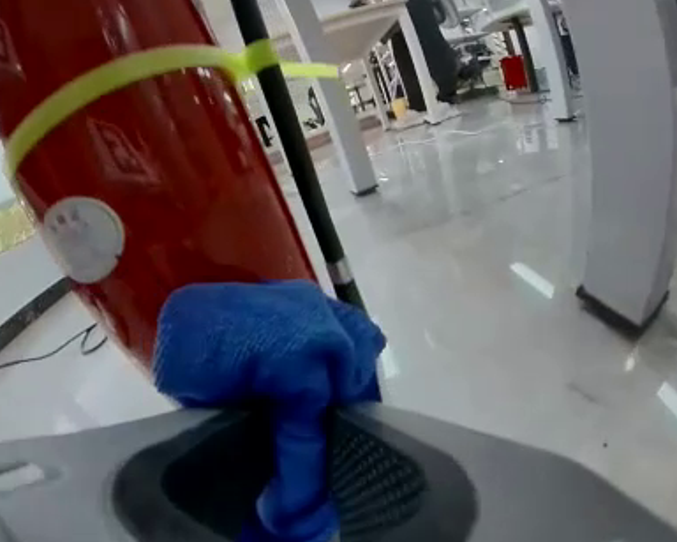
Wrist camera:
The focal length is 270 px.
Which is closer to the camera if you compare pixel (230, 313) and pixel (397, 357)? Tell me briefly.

The closer one is pixel (230, 313).

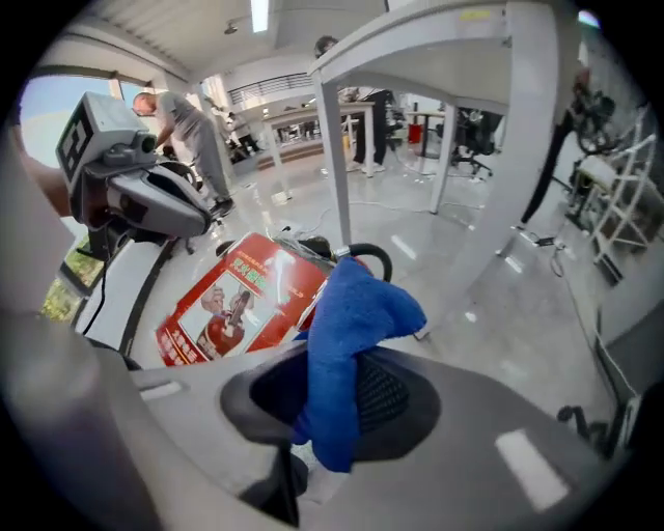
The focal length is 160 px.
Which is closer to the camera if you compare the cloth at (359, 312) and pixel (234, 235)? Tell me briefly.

The closer one is the cloth at (359, 312).

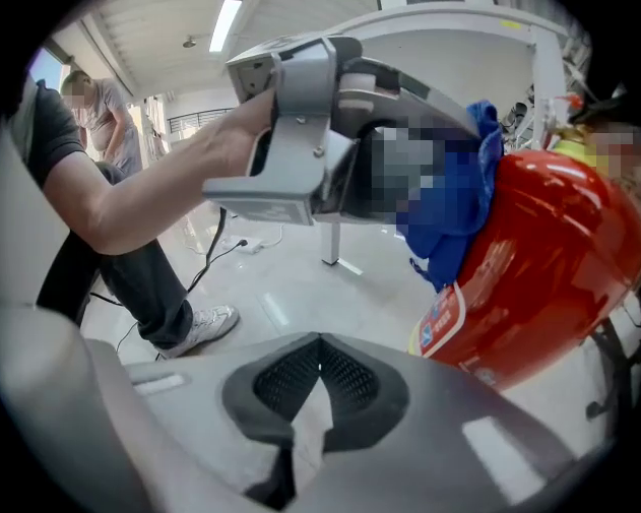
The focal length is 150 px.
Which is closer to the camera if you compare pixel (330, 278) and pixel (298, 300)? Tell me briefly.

The closer one is pixel (298, 300).

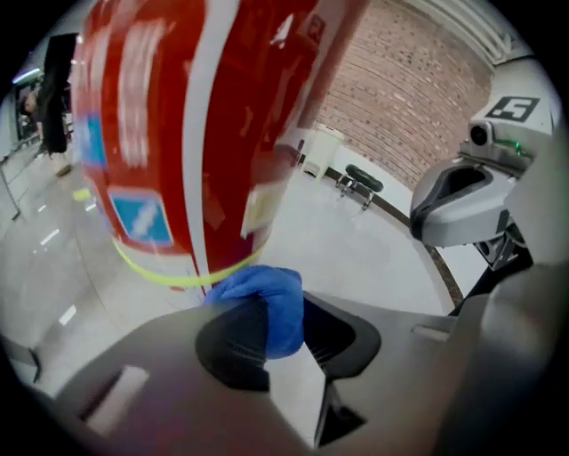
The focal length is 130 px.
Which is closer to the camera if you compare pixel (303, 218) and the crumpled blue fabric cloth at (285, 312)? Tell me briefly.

The closer one is the crumpled blue fabric cloth at (285, 312).

